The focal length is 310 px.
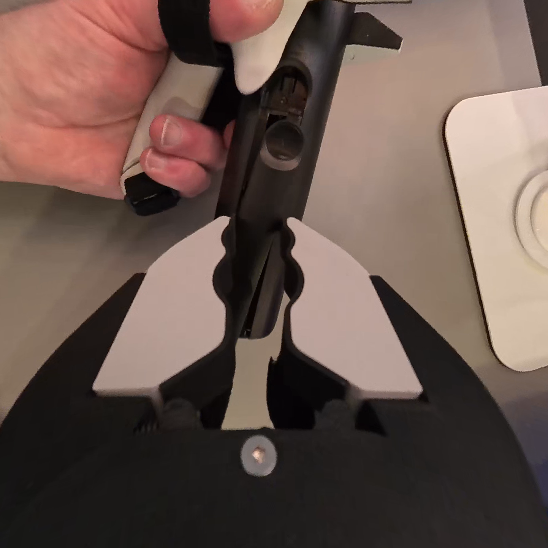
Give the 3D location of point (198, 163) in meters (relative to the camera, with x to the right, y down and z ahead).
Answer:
(-0.040, -0.058, 0.152)

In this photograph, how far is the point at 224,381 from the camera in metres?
0.077

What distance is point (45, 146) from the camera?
129mm

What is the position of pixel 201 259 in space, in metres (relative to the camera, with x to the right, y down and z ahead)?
(-0.024, -0.006, 0.099)

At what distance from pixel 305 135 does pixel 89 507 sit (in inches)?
5.27

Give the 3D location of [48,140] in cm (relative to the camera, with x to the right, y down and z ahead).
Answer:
(-10.3, -6.2, 12.8)

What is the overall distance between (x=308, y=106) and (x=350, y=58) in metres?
0.053

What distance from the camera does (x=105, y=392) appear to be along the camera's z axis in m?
0.063

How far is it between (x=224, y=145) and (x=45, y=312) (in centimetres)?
16.2

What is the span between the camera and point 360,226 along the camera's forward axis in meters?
0.239

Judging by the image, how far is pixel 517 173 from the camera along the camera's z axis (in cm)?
25.8

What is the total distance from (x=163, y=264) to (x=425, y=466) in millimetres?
80

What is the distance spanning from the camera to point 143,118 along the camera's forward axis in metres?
0.145

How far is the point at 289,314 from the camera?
83 mm

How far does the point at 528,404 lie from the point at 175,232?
0.316 meters

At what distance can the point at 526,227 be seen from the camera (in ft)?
0.844

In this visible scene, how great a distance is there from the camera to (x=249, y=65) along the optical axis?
11.9 cm

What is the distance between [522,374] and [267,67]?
0.307 meters
